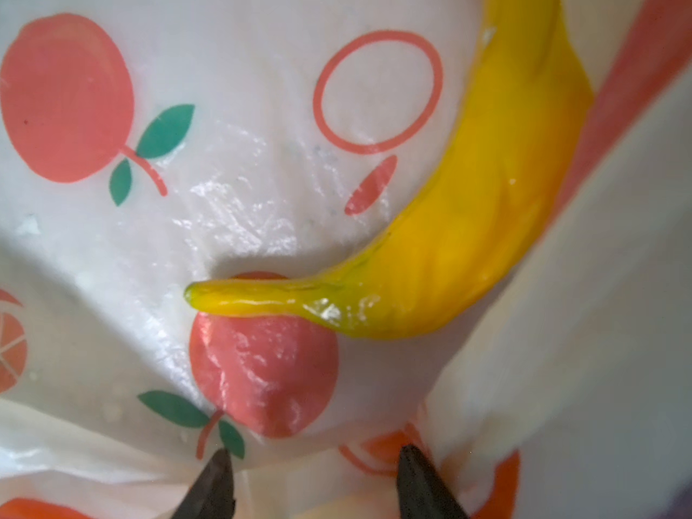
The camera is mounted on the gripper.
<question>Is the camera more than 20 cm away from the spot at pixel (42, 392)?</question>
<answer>no</answer>
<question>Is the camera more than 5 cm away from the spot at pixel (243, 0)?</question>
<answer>yes</answer>
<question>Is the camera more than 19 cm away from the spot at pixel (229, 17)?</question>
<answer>no</answer>
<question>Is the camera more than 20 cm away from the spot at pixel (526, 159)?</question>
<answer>no</answer>
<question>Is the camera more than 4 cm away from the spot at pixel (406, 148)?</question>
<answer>yes</answer>
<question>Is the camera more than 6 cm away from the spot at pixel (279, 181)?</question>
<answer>yes</answer>
